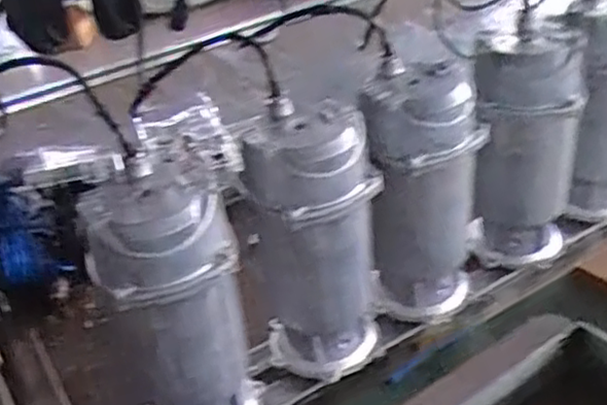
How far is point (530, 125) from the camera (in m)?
0.849
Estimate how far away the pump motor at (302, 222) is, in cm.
79.5
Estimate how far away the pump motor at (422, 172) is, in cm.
82.0
